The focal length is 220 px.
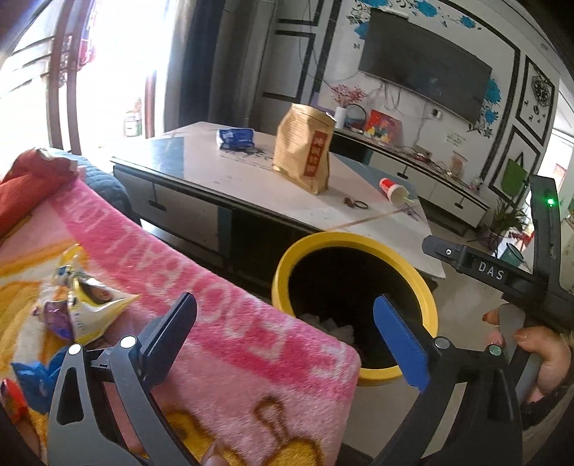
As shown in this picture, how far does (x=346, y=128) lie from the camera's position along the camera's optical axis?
1809 millimetres

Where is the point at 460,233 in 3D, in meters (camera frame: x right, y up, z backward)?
(1.730, 0.018, -1.681)

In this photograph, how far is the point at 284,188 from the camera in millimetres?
672

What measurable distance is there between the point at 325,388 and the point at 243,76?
2205mm

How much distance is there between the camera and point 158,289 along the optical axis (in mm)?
184

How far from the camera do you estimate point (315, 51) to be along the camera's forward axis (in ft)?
5.177

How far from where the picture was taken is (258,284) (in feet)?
2.536

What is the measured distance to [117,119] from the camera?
1.844 m

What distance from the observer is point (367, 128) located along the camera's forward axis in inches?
70.72

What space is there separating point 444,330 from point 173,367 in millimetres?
1284

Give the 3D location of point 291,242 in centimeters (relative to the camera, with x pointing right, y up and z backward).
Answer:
(1.4, -1.8, -58.9)

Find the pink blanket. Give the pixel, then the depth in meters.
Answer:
[230, 315], 0.184 meters

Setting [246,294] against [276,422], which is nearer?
[276,422]

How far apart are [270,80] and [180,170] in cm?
187.2

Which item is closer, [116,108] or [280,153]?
[280,153]

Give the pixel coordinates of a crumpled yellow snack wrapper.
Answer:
(86, 308)

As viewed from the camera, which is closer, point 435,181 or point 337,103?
point 435,181

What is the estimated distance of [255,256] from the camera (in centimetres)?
68.2

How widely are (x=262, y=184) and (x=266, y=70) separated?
1.858m
